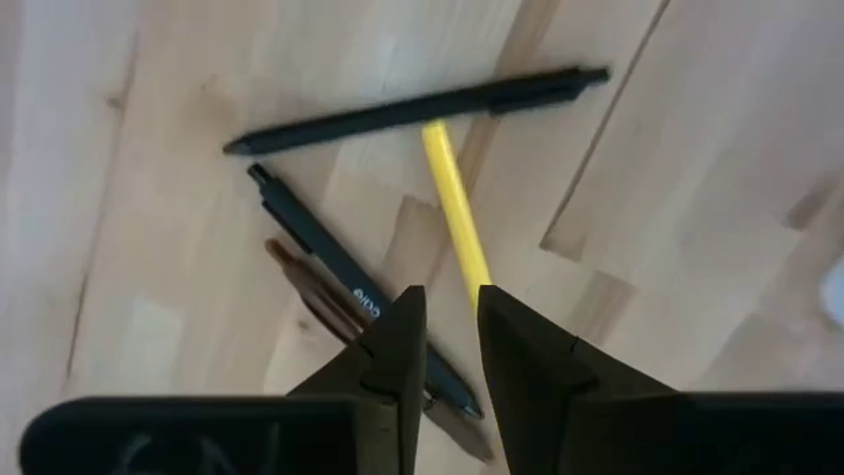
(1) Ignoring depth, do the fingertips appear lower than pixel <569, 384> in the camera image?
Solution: no
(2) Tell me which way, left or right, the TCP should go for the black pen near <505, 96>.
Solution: right
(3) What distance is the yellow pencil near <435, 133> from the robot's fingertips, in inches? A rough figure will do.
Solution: 3in
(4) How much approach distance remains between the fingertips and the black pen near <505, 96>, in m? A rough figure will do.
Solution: 0.06m
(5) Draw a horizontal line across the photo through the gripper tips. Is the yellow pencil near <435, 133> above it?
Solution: yes
